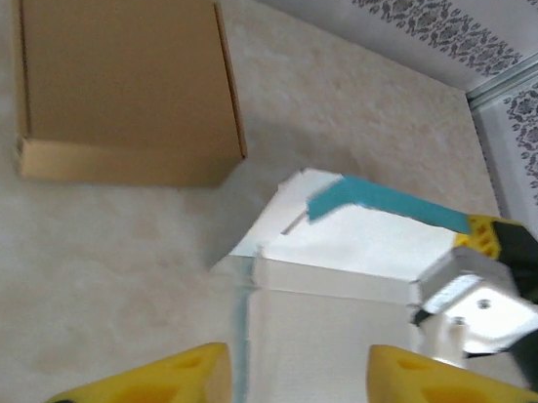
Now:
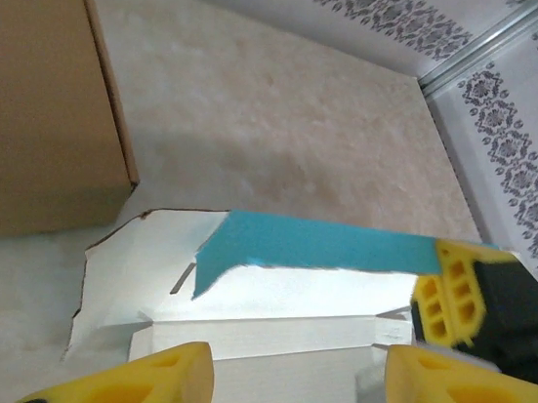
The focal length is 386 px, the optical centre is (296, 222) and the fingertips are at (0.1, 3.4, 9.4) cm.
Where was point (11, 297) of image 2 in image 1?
[154, 228]
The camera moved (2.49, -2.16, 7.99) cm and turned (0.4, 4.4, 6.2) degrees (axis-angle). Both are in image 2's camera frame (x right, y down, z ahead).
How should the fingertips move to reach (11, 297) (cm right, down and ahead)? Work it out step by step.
In image 1: (154, 228)
Lens distortion: small
Corrected for the turn = (154, 228) rotated by (-0.4, -4.4, -6.2) degrees = (121, 248)
Parallax in x = 121 - 11 = 110 px
Pixels from centre = 121 - 296 = -175 px
Depth = (focal length × move right - pixels from centre × move ahead) / parallax = (386 × 2.49 - (-175) × 7.99) / 110 = (961.14 - (-1398.25)) / 110 = 2359.39 / 110 = 21.4 cm
Right of the camera ≈ -16.0 cm
Down from the camera ≈ 4.2 cm
From the fingertips = (right, down, depth) - fingertips = (-16.0, 4.2, 21.4) - (0.1, 3.4, 9.4) = (-16.1, 0.8, 12.0) cm
Between the fingers? no
